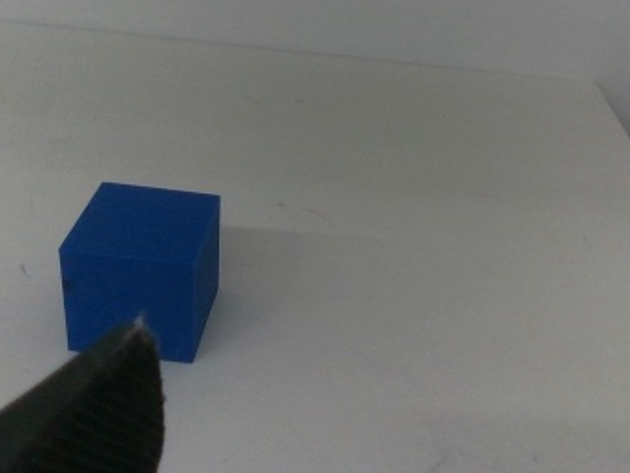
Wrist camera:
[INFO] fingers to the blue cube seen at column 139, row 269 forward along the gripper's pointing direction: 18.1cm
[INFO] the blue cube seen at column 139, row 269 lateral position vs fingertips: Left 9.7cm
